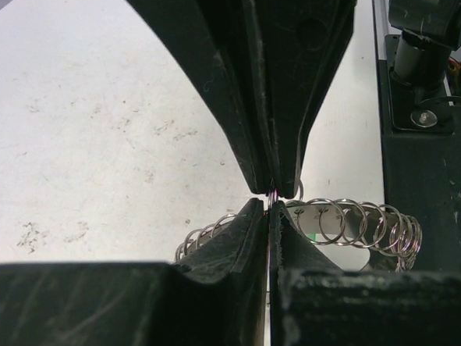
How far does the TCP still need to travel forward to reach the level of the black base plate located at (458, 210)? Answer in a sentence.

The fingertips would draw level with the black base plate located at (458, 210) after a forward move of 96mm.

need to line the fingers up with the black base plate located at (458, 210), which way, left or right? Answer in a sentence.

Relative to the gripper, the black base plate located at (458, 210) is on the right.

